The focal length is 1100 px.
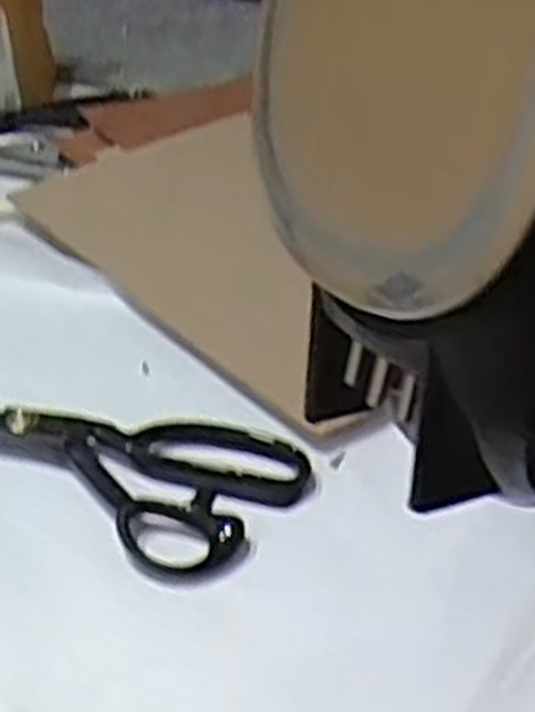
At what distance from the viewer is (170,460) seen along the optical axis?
506 millimetres

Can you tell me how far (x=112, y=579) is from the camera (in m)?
0.450

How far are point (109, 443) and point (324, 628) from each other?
0.151 m

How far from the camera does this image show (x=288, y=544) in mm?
458

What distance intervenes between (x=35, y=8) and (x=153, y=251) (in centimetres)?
34.8

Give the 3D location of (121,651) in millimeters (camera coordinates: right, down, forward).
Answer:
(-57, 116, 420)

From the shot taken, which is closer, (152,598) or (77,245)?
(152,598)

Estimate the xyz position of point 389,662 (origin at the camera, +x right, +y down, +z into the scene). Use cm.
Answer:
(4.6, 11.4, 40.3)

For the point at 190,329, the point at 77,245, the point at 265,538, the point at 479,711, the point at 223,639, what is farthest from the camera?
the point at 77,245

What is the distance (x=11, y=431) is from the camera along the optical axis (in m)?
0.523

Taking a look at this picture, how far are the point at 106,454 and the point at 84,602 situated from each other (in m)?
0.087

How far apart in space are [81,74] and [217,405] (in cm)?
48.7

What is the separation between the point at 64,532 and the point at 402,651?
6.31 inches

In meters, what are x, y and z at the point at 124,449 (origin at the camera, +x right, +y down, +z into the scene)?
(-0.067, 0.044, 0.510)

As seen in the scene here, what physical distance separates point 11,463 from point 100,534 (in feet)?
0.222

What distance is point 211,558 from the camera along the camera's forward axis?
0.464m

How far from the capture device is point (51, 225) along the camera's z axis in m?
0.688

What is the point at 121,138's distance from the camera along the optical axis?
784 mm

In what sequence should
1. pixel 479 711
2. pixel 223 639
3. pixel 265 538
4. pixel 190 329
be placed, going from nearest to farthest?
pixel 479 711 → pixel 223 639 → pixel 265 538 → pixel 190 329

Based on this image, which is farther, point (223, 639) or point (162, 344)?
point (162, 344)

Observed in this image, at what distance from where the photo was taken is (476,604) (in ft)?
1.354

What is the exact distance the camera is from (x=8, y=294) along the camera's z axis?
0.647 metres

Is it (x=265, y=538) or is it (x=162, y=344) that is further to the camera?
(x=162, y=344)
